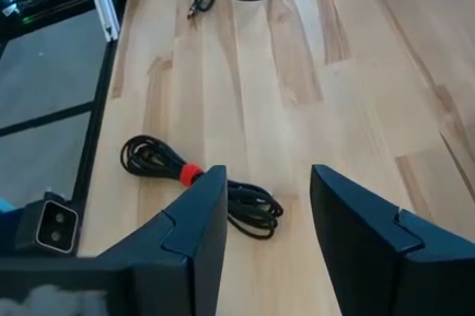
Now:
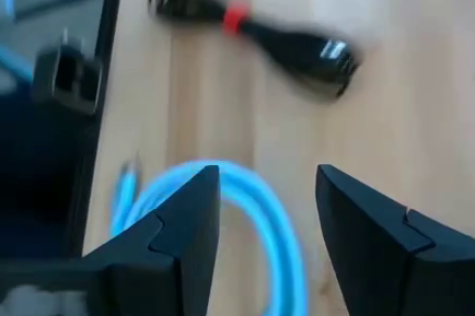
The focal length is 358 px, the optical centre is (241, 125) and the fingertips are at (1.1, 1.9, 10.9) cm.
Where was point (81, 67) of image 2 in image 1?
[61, 216]
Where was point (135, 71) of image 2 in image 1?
[106, 215]
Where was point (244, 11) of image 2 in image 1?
[196, 169]
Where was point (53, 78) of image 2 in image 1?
[37, 227]
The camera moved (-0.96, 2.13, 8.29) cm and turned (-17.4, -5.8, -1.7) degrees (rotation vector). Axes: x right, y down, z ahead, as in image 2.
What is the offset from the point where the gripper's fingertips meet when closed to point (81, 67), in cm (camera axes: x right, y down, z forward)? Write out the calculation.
Same point in image 1: (61, 216)
Lens distortion: small, but the shift is too small to rely on once the turn is undone
Depth ≈ 29.3 cm
Right of the camera = (x - centre x) * depth / focal length = (81 - 241) * 29.3 / 358 = -13.1 cm
Down from the camera = (y - centre y) * depth / focal length = (67 - 125) * 29.3 / 358 = -4.7 cm
Offset = (right, down, depth) - fingertips = (-13.1, -4.7, 29.3) - (1.1, 1.9, 10.9) = (-14.2, -6.6, 18.4) cm
If I closed now, would that point be between the fingertips? no
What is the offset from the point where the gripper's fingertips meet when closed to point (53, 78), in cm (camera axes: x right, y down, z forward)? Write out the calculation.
Same point in image 1: (37, 227)
Lens distortion: small
Without the rotation = (37, 227) rotated by (17.4, 5.8, 1.7) degrees = (88, 108)
Disparity in x = 88 - 53 = 35 px
Pixels from centre = 88 - 241 = -153 px
Depth = (focal length * move right - pixels from centre * move ahead) / disparity = (358 * (-0.96) - (-153) * 8.29) / 35 = (-343.68 - (-1268.37)) / 35 = 924.69 / 35 = 26.4 cm
Right of the camera ≈ -14.0 cm
Down from the camera ≈ -3.5 cm
Offset = (right, down, depth) - fingertips = (-14.0, -3.5, 26.4) - (1.1, 1.9, 10.9) = (-15.1, -5.4, 15.5) cm
If I closed now, would that point be between the fingertips? no
